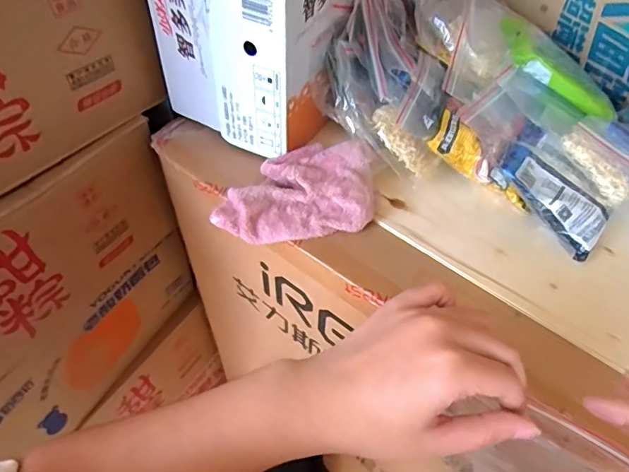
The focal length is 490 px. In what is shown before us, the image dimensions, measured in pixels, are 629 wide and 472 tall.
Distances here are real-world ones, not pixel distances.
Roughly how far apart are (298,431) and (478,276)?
0.951 ft

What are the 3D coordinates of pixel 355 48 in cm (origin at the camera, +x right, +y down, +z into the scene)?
(4.4, -20.0, 52.7)

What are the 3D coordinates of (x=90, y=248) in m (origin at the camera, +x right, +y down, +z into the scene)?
(-0.282, 0.016, 0.621)

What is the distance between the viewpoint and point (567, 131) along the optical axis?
20.47 inches

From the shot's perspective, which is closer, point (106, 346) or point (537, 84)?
point (537, 84)

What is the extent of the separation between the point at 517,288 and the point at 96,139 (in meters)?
0.493

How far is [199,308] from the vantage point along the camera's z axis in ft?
3.031

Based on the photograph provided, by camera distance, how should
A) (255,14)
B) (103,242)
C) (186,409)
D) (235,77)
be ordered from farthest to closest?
(103,242) > (235,77) > (255,14) > (186,409)

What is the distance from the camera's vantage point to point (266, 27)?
454 mm

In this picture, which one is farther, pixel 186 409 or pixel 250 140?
pixel 250 140

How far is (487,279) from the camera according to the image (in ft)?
1.593

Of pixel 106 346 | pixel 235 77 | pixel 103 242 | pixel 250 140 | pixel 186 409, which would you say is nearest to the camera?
pixel 186 409

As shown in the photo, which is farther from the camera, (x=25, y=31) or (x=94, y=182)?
(x=94, y=182)

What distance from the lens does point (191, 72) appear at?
0.551m

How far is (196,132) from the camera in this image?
0.615 metres

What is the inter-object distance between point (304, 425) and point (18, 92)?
432 mm

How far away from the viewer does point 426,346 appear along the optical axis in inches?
9.95

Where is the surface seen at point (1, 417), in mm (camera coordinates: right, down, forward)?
(-399, 232, 629)

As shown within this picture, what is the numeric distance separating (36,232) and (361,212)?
1.173 ft

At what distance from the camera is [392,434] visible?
25.3 cm

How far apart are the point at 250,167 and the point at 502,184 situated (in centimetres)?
29.9

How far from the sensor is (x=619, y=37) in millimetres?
577

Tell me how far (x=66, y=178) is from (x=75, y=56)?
0.132m
